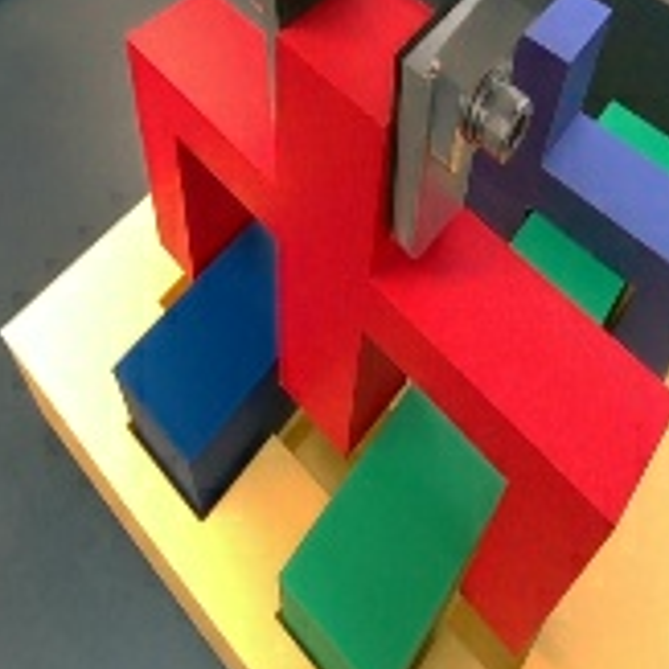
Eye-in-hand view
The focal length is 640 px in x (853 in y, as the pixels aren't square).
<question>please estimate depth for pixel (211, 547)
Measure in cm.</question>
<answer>21 centimeters</answer>
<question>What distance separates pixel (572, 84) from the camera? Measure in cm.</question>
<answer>21 centimeters</answer>
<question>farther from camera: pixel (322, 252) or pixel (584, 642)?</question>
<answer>Pixel (584, 642)</answer>
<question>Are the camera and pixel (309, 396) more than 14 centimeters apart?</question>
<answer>Yes</answer>
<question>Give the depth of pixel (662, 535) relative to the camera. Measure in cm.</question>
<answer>21 centimeters</answer>
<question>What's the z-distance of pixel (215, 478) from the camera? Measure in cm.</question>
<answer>21 centimeters</answer>
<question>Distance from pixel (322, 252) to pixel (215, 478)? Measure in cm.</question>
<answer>8 centimeters</answer>
